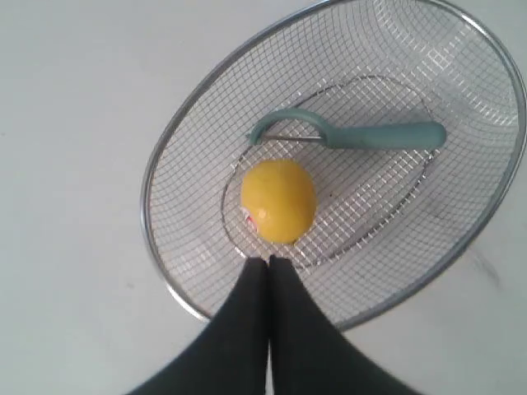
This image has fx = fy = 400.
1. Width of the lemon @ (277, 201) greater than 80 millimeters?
no
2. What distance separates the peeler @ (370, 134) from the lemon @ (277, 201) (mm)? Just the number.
102
